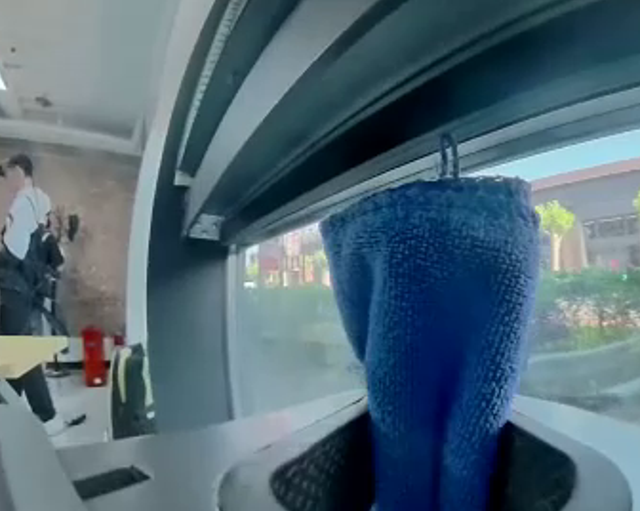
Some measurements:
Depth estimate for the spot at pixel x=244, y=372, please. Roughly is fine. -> approx. 451 millimetres
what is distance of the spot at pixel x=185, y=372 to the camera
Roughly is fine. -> approx. 426 millimetres
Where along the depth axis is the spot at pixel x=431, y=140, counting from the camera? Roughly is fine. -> approx. 122 millimetres
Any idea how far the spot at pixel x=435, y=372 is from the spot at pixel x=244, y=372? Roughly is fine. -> approx. 439 millimetres
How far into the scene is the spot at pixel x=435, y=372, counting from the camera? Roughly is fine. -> approx. 67 millimetres
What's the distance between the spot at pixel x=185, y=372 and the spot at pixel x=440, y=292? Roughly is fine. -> approx. 457 millimetres
